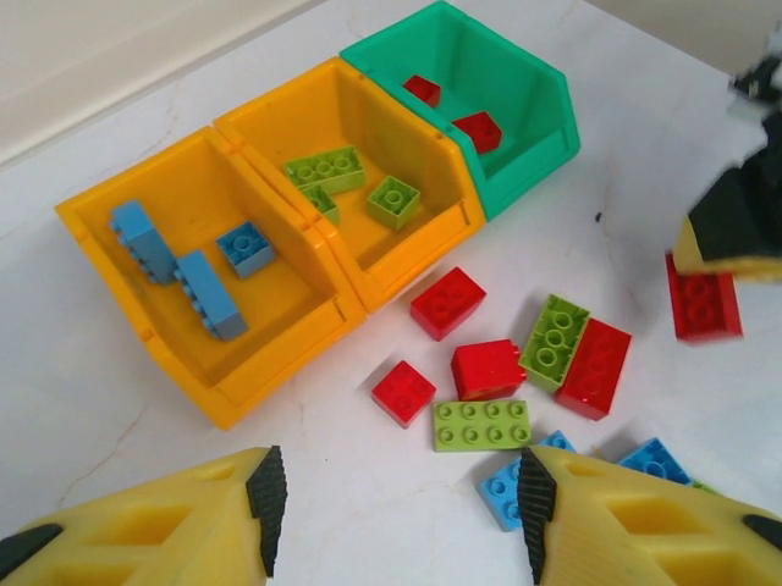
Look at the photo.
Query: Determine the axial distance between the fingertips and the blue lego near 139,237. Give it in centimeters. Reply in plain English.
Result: Depth-wise, along the approach, the blue lego near 139,237 lies in front of the fingers by 23.5 cm.
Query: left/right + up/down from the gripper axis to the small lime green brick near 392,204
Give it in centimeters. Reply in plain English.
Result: To line the gripper up with the small lime green brick near 392,204 in its own frame, it should move 0.3 cm left and 3.2 cm down.
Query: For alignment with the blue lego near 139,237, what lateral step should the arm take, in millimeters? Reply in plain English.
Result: Lining my fingers up with the blue lego near 139,237 takes a sideways move of 173 mm left.
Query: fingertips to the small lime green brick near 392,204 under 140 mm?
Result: No.
